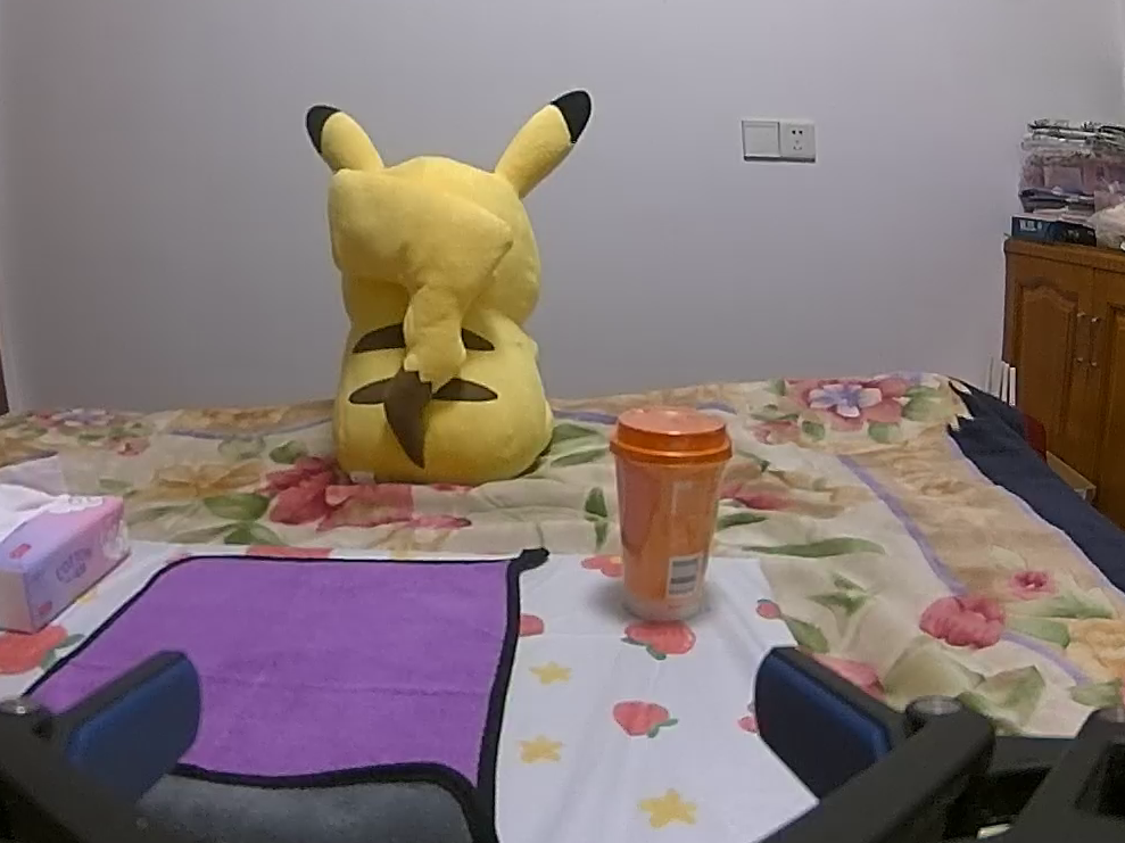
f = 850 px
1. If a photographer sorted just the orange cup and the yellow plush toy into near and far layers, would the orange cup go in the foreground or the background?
The foreground.
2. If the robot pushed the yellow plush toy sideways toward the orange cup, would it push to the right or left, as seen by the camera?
Right.
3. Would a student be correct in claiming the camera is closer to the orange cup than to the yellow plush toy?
Yes.
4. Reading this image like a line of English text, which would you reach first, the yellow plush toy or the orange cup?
The yellow plush toy.
